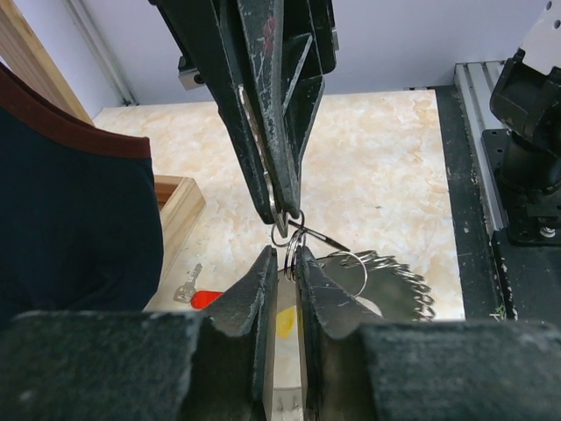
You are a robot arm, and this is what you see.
Measure the gap from the fingertips to the red-tagged key. I need it in centimetres. A rough figure will do. Don't use digits. twenty-seven centimetres
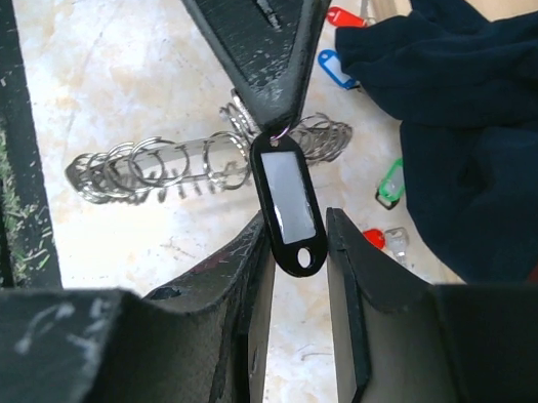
Measure the gap from the fingertips to the black tag at (283, 179). I need it in centimetres. A rough figure will do. Don't use digits. two centimetres
